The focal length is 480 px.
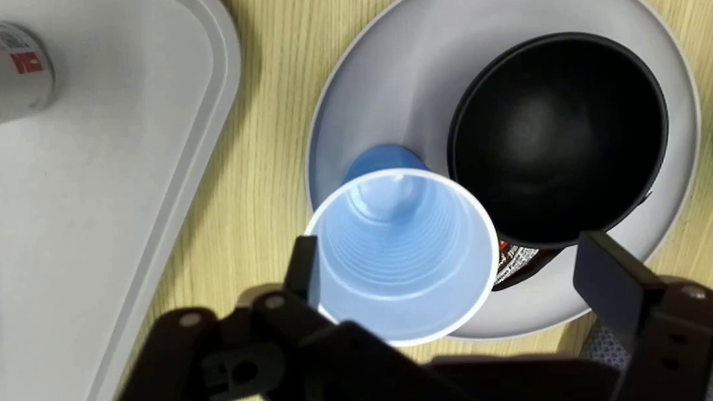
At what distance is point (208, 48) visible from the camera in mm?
301

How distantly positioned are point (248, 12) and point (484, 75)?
5.96 inches

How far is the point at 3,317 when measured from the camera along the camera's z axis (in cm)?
35.8

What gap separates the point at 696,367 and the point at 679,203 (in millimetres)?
305

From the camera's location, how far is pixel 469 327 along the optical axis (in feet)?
1.218

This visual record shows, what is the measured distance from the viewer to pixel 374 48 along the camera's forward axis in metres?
0.299

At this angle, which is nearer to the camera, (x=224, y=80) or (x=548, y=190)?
(x=224, y=80)

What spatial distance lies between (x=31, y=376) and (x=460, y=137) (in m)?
0.374

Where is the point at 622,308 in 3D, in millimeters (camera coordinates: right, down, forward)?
(73, 29, 130)

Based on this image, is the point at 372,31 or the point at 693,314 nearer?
the point at 693,314

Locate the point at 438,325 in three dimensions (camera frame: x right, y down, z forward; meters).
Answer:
(0.040, 0.062, 0.236)

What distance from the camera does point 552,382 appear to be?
8.7 cm

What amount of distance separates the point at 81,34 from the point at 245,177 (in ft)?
0.432

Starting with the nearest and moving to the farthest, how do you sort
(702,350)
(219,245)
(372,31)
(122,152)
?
(702,350) < (372,31) < (122,152) < (219,245)

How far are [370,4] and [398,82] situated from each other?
5.1 centimetres

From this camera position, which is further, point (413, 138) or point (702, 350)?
point (413, 138)

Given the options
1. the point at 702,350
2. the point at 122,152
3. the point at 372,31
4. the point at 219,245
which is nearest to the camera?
the point at 702,350

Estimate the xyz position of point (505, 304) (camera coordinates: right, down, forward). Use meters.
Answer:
(0.115, 0.080, 0.370)

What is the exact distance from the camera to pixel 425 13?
29.4cm

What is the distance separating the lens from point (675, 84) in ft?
1.019

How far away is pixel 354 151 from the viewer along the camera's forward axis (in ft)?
1.066

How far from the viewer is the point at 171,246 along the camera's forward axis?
12.93 inches

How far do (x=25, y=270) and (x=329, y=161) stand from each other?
0.234m
